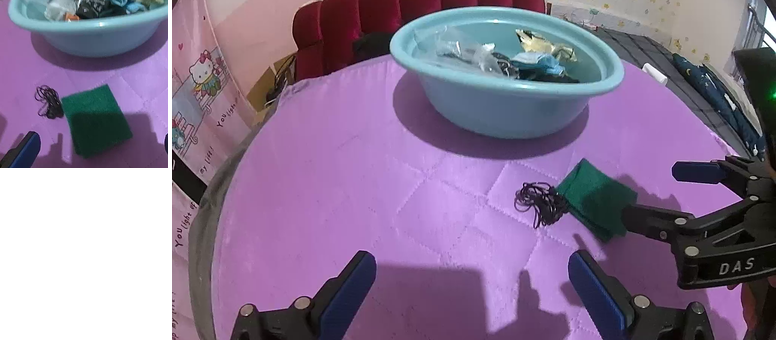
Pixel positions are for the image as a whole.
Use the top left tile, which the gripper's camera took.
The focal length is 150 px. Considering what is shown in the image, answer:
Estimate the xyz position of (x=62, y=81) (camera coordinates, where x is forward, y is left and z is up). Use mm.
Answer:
(216, 31, 4)

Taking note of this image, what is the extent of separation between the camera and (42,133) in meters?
0.185

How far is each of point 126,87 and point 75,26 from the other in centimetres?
10.7

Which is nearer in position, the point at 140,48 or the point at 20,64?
the point at 140,48

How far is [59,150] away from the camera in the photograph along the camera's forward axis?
0.170 metres

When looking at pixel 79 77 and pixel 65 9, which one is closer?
pixel 79 77

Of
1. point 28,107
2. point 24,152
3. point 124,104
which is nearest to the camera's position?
point 24,152

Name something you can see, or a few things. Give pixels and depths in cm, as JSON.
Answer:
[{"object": "blue basin", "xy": [96, 41], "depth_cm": 16.2}]

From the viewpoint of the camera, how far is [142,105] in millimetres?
174

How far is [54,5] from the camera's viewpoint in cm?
23.8

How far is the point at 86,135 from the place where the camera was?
16.1 cm

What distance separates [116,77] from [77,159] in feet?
0.383

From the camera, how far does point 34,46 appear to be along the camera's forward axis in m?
0.265

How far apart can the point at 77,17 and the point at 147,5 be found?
114mm

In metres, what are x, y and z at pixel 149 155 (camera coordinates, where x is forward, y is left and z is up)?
(0.144, -0.071, -0.080)

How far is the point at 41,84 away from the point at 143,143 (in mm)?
161

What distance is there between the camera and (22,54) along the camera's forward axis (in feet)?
0.858

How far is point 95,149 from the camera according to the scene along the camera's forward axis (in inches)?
5.92
